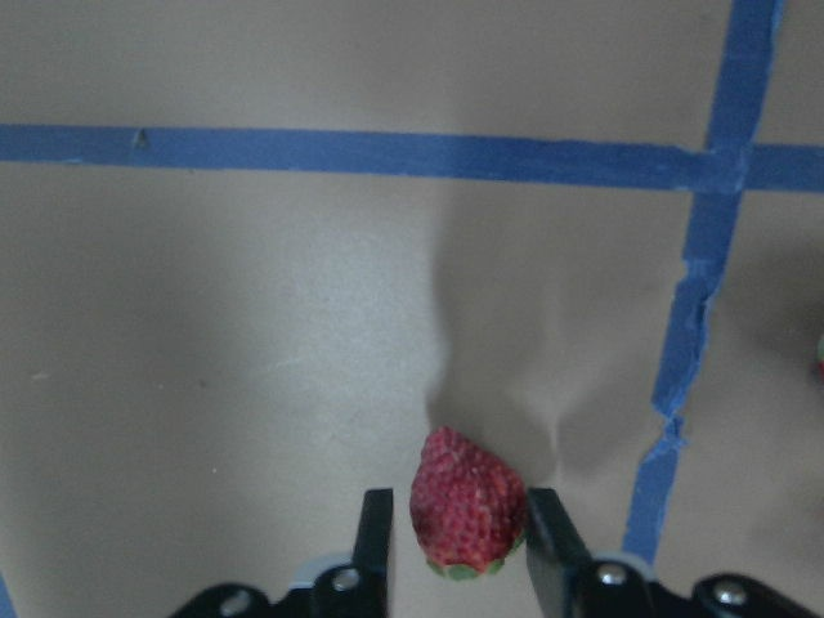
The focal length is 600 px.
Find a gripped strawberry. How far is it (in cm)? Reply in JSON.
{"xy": [468, 502], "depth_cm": 14.7}
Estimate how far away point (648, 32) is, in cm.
12.0
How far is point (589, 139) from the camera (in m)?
0.130
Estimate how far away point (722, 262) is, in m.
0.134
